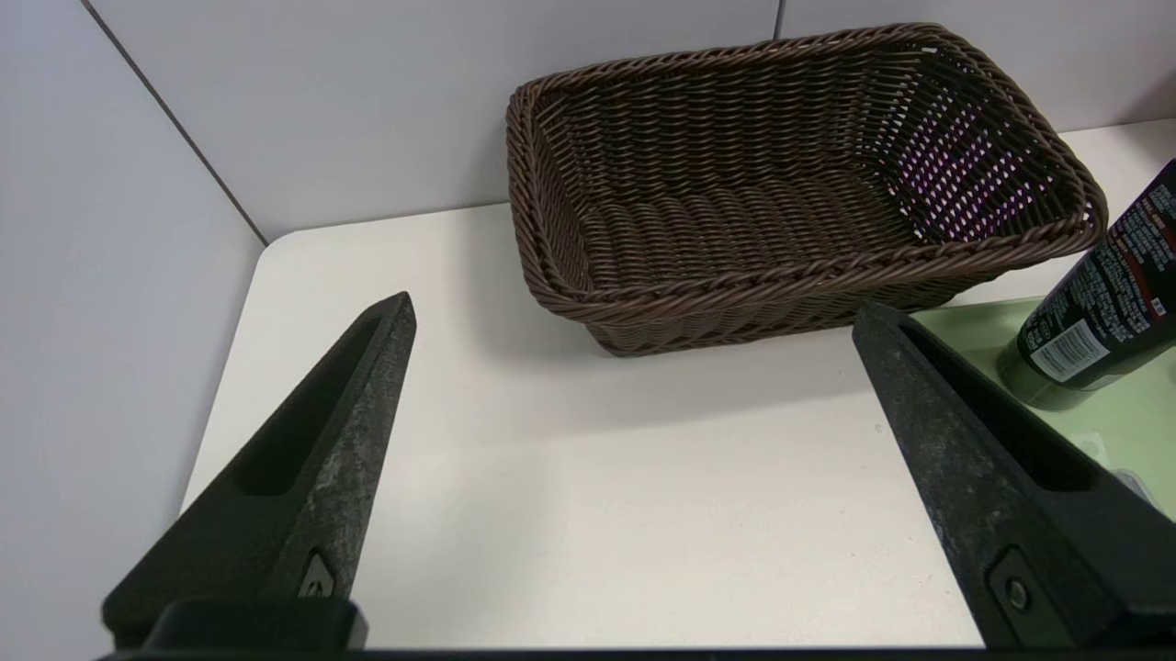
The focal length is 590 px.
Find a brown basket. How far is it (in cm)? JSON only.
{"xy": [791, 184], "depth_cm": 44.4}
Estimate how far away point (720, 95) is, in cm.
39.9
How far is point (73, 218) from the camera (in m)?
0.306
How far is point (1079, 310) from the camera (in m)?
0.289
